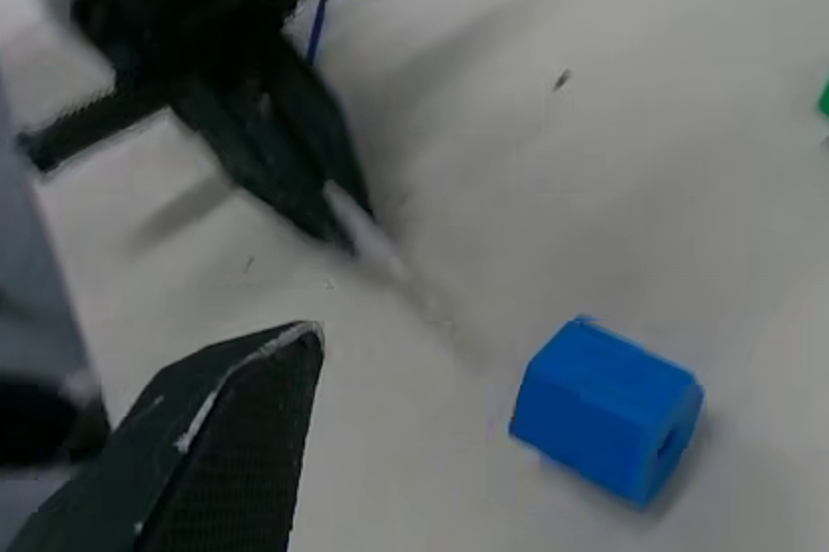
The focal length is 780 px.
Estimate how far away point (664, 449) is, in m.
0.158
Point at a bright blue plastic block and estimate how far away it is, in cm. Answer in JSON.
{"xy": [606, 407], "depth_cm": 14.9}
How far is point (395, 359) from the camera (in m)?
0.204
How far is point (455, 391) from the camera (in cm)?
19.4
